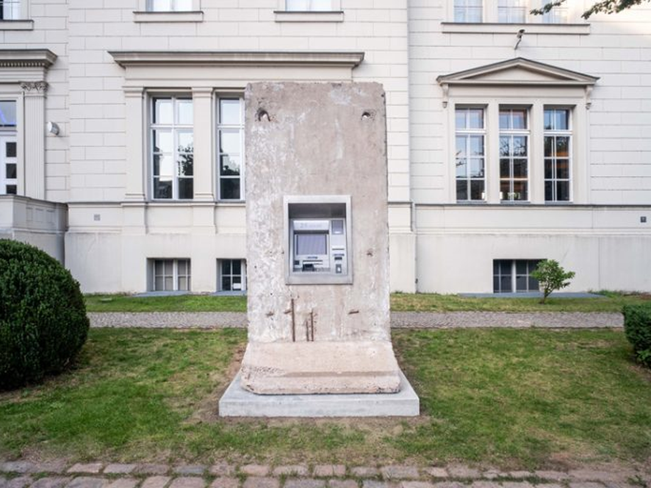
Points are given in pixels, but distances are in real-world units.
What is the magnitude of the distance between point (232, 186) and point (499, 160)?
26.2 feet

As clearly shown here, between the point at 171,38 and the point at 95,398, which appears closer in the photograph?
the point at 95,398

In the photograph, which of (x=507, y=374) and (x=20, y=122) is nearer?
(x=507, y=374)

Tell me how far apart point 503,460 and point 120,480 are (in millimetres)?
2868

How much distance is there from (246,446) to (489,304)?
7141 millimetres

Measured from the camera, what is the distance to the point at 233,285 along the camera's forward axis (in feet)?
37.5

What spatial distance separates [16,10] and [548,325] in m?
16.1

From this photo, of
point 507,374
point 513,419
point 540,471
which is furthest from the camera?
point 507,374

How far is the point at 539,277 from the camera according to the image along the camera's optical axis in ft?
29.1

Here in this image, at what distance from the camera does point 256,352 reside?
13.0 ft

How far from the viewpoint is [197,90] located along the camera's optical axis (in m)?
11.3

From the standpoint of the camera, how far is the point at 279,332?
3991 mm

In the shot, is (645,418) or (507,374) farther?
(507,374)

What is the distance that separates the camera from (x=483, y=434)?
3482mm

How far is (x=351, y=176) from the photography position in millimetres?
4044

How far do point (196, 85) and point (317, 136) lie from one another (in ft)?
28.4

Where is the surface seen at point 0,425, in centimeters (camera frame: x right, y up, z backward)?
(-296, -166, -370)

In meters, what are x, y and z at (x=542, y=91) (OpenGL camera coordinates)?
(6.35, 4.46, -11.65)

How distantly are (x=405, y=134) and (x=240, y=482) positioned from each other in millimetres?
10144

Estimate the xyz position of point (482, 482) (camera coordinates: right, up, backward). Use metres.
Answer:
(1.12, -1.71, -2.84)

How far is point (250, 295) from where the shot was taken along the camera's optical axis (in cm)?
403

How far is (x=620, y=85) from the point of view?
11.7 meters

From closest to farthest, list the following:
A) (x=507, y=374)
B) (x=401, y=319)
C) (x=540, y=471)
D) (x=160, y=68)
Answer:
(x=540, y=471), (x=507, y=374), (x=401, y=319), (x=160, y=68)
